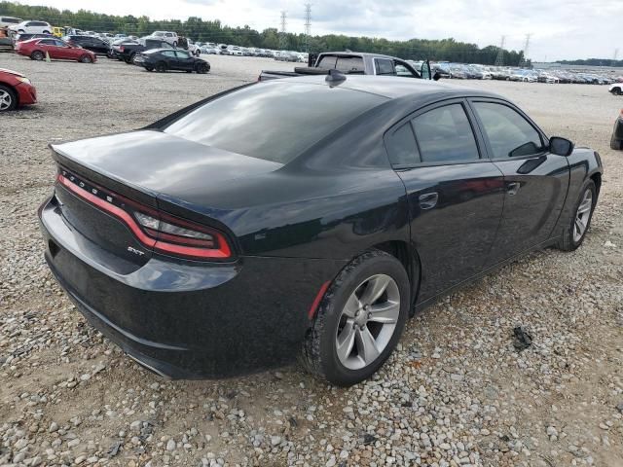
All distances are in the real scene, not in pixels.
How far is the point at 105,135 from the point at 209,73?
2860 cm

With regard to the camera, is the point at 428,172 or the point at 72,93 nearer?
the point at 428,172

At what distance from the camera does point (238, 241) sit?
75.2 inches

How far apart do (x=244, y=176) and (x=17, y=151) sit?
6.46 m

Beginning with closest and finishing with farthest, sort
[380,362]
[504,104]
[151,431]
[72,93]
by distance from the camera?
[151,431], [380,362], [504,104], [72,93]

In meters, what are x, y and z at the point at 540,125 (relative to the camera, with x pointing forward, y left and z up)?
(13.99, -6.86, 3.25)

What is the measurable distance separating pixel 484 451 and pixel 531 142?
2.46 meters

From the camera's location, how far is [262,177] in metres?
2.16

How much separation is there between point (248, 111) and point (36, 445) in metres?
2.10

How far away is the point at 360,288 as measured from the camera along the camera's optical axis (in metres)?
2.50

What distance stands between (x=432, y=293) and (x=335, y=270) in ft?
3.36

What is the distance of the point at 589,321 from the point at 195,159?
303 centimetres

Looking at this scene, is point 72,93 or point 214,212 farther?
point 72,93

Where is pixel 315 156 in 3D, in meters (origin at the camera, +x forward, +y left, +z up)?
(2.37, -0.02, 0.39)

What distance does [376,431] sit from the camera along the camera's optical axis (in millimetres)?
2332

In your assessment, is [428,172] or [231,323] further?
[428,172]

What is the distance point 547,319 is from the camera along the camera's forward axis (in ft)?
11.2

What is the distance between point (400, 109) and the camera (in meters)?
2.73

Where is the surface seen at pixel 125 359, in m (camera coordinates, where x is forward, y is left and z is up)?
(2.69, 1.07, -0.72)

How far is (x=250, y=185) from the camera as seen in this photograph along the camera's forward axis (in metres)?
2.08

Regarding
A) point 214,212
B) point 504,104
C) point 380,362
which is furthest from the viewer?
point 504,104

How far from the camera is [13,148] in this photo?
7.18 meters

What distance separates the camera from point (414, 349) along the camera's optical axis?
117 inches
